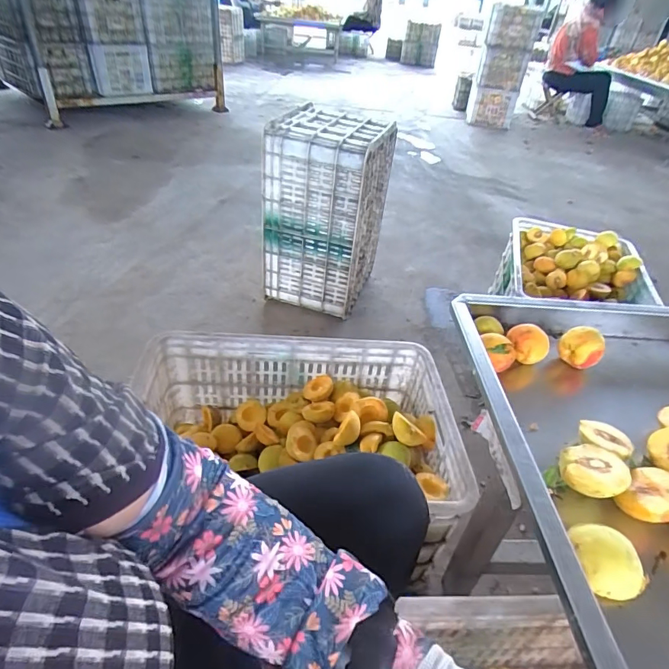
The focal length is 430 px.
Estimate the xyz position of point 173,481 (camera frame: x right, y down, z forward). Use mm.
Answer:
(-110, 101, 296)

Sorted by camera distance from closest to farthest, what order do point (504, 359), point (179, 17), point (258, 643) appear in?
point (258, 643), point (504, 359), point (179, 17)

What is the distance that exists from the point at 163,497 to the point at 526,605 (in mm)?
441

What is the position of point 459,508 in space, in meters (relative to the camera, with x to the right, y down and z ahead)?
(0.171, 0.238, 0.590)

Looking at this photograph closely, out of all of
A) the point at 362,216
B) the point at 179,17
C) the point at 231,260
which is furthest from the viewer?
the point at 179,17

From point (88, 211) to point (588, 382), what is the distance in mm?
1775

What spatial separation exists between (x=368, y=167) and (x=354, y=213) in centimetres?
11.3

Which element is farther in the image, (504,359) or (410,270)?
(410,270)

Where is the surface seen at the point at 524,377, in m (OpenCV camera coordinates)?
(0.290, 0.066, 0.662)

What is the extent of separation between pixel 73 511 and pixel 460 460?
21.57 inches

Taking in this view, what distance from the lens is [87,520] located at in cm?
23.4

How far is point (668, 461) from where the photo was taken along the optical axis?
492 millimetres

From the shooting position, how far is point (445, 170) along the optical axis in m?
2.530

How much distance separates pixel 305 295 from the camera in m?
1.291

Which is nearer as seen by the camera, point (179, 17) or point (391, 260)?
point (391, 260)

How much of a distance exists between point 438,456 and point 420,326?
2.135ft

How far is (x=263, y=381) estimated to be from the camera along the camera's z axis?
0.877m

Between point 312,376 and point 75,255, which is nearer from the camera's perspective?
point 312,376

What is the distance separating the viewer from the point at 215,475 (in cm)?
33.2

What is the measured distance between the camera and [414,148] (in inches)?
104.11

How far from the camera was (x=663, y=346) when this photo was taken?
0.726 m

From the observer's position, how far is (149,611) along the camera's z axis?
23.3 cm

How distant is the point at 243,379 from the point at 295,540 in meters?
0.568
